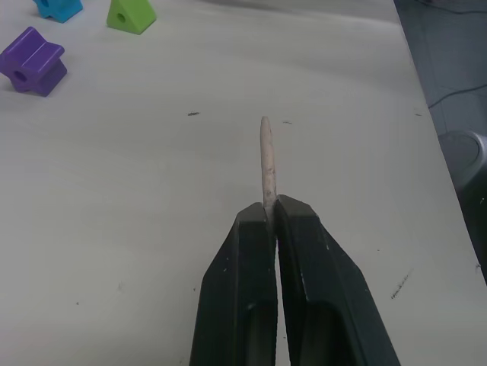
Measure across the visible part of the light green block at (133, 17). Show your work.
Actual size ~ 4.0 cm
Edges: (107, 17), (156, 17)
Size in the image = 156 - 107 = 49 px
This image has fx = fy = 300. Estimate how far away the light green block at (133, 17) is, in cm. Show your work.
Depth = focal length * actual size / size in the image = 300 * 4.0 / 49 = 24.5 cm
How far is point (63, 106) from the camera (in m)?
0.203
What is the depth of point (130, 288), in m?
0.132
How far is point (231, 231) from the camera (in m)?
0.078
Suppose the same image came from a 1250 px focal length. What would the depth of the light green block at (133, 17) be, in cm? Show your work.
Depth = focal length * actual size / size in the image = 1250 * 4.0 / 49 = 102.0 cm
